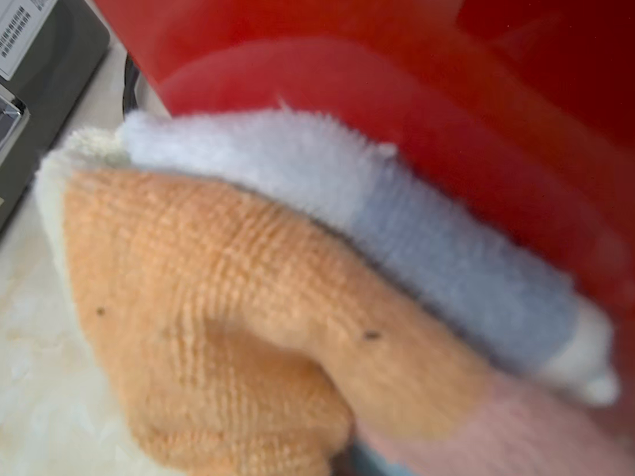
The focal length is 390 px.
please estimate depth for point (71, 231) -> Approx. 5.7cm.
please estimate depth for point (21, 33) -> Approx. 25.3cm.
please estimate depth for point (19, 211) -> Approx. 26.9cm.
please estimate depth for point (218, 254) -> Approx. 5.5cm.
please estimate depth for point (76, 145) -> Approx. 6.6cm.
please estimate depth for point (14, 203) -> Approx. 26.4cm.
